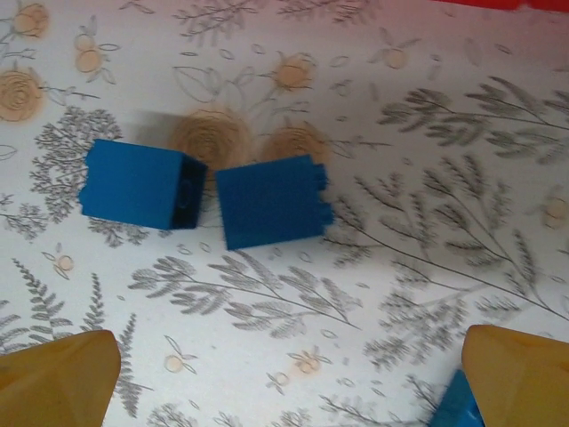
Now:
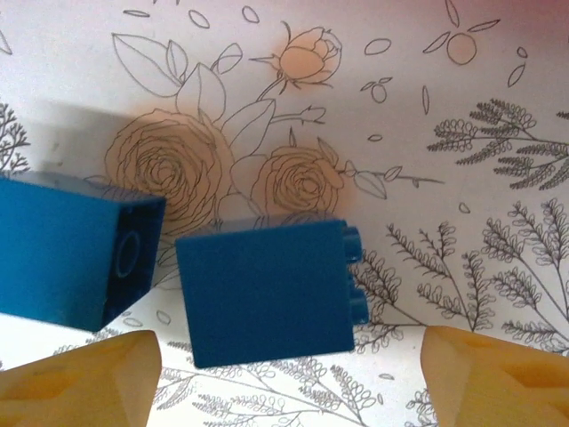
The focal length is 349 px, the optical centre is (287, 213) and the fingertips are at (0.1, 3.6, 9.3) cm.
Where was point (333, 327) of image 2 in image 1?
[309, 221]
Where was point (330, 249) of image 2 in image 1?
[304, 175]
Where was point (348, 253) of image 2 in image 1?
[317, 179]
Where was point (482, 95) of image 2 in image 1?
[412, 86]
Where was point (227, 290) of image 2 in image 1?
[245, 199]
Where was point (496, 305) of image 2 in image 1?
[438, 229]
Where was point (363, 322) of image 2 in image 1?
[329, 223]
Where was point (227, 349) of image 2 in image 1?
[246, 235]
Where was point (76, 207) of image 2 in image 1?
[154, 155]
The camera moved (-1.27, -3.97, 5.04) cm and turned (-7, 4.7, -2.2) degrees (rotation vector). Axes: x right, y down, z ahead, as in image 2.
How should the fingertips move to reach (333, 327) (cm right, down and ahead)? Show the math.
Match in image 1: (309, 221)
Lens distortion: small
Corrected for the turn = (309, 221) rotated by (7, -4.7, 2.2) degrees = (281, 179)
Shift in y = 179 - 327 = -148 px
Pixels from centre = 179 - 213 = -34 px
Depth = (focal length * move down - pixels from centre * move ahead) / shift = (349 * (-3.97) - (-34) * 5.04) / (-148) = (-1385.53 - (-171.36)) / (-148) = -1214.17 / (-148) = 8.2 cm
Right of the camera = (x - centre x) * depth / focal length = (333 - 287) * 8.2 / 349 = 1.1 cm
Down from the camera = (y - centre y) * depth / focal length = (327 - 213) * 8.2 / 349 = 2.7 cm
Offset = (right, down, depth) - fingertips = (1.1, 2.7, 8.2) - (0.1, 3.6, 9.3) = (1.0, -0.9, -1.1) cm
Between the fingers? maybe
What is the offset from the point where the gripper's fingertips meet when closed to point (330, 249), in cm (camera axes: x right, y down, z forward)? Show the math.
Match in image 1: (304, 175)
Lens distortion: small
Corrected for the turn = (304, 175) rotated by (7, -4.7, 2.2) degrees = (278, 131)
Shift in y = 131 - 249 = -118 px
Pixels from centre = 131 - 213 = -82 px
Depth = (focal length * move down - pixels from centre * move ahead) / shift = (349 * (-3.97) - (-82) * 5.04) / (-118) = (-1385.53 - (-413.28)) / (-118) = -972.25 / (-118) = 8.2 cm
Right of the camera = (x - centre x) * depth / focal length = (330 - 287) * 8.2 / 349 = 1.0 cm
Down from the camera = (y - centre y) * depth / focal length = (249 - 213) * 8.2 / 349 = 0.8 cm
Offset = (right, down, depth) - fingertips = (1.0, 0.8, 8.2) - (0.1, 3.6, 9.3) = (0.9, -2.8, -1.1) cm
Between the fingers? no
